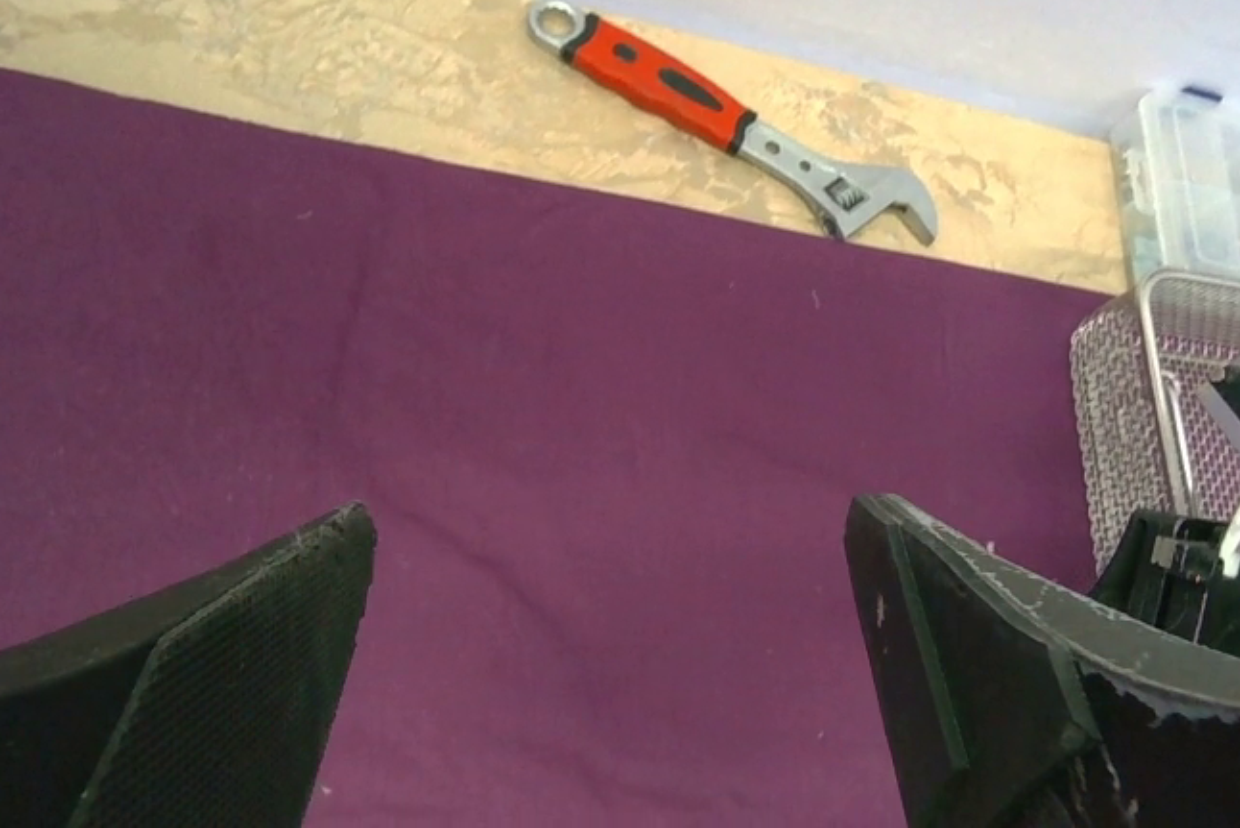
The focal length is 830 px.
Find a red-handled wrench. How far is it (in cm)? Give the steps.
Location: (849, 193)
Edges: (531, 33), (936, 236)
Span in the image = sqrt((936 - 531)**2 + (236 - 33)**2) = 453 px
Real span ~ 25.0 cm
Distance = focal length * real span / span in the image = 830 * 25.0 / 453 = 45.8 cm
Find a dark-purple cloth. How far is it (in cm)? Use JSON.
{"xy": [204, 323], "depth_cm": 35.5}
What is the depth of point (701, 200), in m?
0.44
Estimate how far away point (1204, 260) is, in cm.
48.0
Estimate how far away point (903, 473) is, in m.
0.42
